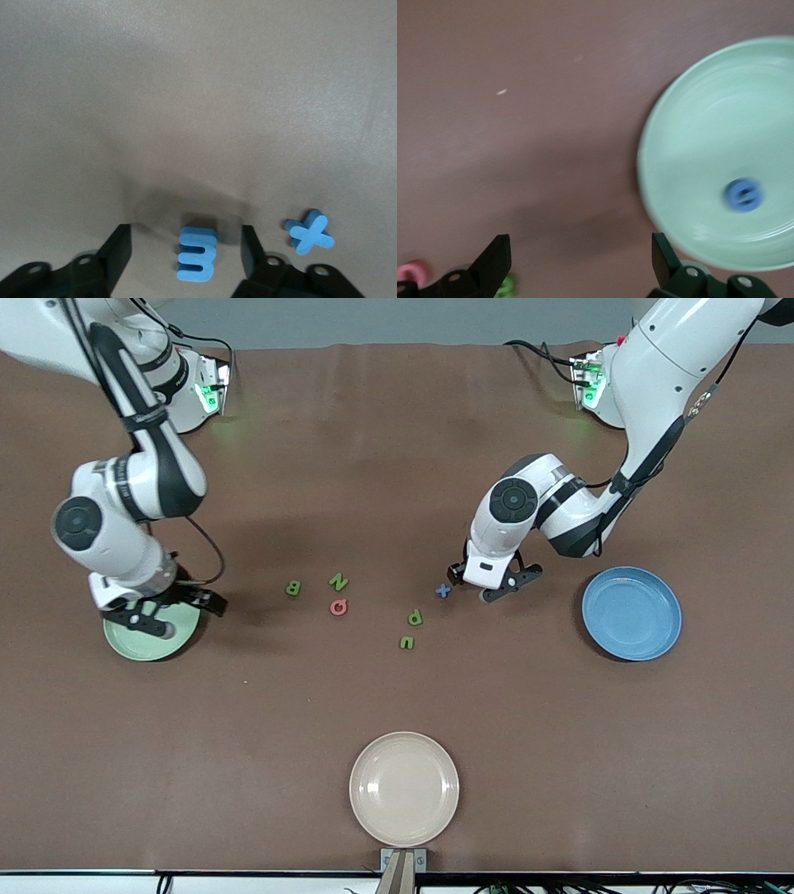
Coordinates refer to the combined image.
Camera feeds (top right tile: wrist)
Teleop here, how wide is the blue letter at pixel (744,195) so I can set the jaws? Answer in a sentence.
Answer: From the image, the width of the blue letter at pixel (744,195) is estimated at 3.3 centimeters.
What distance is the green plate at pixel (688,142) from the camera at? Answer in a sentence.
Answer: The green plate at pixel (688,142) sits 22.2 centimeters from the camera.
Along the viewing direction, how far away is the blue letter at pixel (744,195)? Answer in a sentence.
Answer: The blue letter at pixel (744,195) appears at a camera distance of 22.2 centimeters.
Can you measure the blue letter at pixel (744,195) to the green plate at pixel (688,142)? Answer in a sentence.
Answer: Measured in 3D, the distance from the blue letter at pixel (744,195) to the green plate at pixel (688,142) is 7.2 centimeters.
